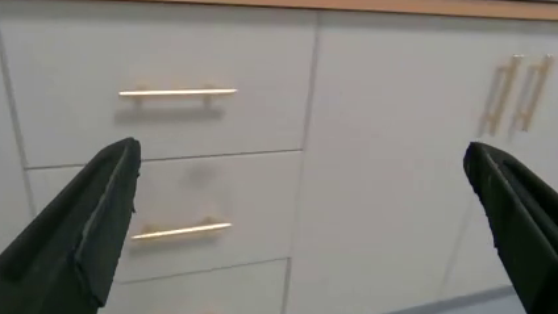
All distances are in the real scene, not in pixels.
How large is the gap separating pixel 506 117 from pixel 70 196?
0.94 m

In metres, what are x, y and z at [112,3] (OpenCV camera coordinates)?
(-0.207, -0.191, 0.532)

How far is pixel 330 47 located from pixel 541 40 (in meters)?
0.43

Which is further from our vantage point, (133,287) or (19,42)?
(133,287)

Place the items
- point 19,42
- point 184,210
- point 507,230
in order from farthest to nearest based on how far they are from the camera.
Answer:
point 184,210
point 19,42
point 507,230

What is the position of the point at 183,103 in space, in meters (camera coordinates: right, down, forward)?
(-0.140, -0.079, 0.631)

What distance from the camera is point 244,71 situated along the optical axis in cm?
64.3

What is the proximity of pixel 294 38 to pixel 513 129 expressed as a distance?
554 mm

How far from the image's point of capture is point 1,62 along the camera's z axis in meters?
0.52

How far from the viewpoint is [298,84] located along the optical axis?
0.69m

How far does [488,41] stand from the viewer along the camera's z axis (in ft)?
2.54

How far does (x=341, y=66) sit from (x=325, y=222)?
318 millimetres

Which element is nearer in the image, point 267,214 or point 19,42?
point 19,42

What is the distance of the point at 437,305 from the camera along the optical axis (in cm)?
116.3

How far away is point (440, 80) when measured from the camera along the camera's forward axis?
78.3 centimetres

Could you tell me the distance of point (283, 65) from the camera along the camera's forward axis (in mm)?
662

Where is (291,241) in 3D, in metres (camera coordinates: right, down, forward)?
(0.023, 0.166, 0.847)

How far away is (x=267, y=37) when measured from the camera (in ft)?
2.07

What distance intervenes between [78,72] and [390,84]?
1.615ft

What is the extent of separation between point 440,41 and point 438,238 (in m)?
0.49

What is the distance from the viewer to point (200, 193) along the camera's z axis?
2.345 ft

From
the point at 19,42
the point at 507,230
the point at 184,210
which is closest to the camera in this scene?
the point at 507,230
